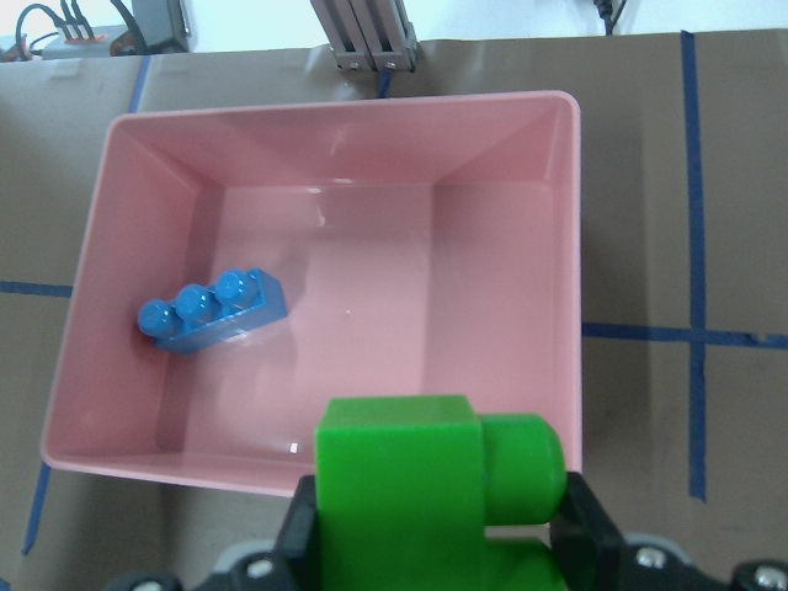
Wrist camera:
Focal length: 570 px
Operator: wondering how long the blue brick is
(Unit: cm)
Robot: about 10.2 cm
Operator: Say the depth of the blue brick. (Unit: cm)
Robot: about 41.2 cm
